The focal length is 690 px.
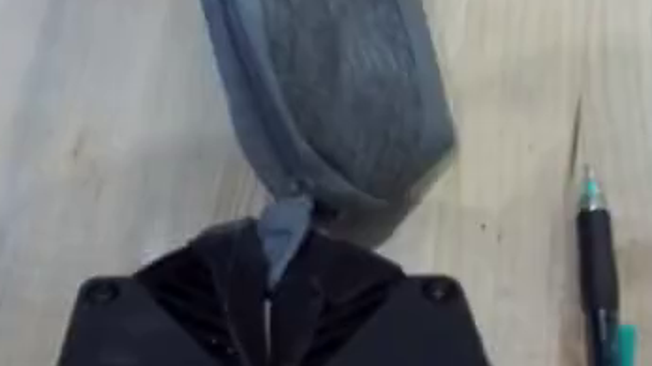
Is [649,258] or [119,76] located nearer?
[649,258]

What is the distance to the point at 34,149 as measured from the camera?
0.316 meters

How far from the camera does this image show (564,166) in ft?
0.853

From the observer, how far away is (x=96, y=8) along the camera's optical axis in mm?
330

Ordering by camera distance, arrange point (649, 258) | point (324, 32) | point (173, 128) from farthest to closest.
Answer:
point (173, 128) → point (649, 258) → point (324, 32)

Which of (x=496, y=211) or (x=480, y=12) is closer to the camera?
(x=496, y=211)

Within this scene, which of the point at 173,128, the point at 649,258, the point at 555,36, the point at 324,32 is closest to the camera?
the point at 324,32

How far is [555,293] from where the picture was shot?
0.815ft

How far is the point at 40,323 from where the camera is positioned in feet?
0.953

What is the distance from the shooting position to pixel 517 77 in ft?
0.896

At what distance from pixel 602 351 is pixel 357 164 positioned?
0.331ft

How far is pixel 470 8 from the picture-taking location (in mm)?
285

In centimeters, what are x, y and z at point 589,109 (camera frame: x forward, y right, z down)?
(26.4, 9.6, -2.7)

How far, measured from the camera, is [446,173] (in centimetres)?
26.9

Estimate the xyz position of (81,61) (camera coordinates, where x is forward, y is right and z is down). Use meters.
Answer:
(0.323, -0.118, -0.059)

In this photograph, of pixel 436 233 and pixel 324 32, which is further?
pixel 436 233

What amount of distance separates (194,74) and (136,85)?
0.096ft

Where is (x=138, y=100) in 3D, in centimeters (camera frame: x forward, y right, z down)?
(31.0, -8.6, -3.8)

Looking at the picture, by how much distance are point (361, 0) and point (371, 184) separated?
0.064m

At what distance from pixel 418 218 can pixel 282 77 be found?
0.086 metres

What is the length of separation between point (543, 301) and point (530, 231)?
0.025 meters

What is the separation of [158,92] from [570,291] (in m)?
0.189

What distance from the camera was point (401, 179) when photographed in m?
0.248
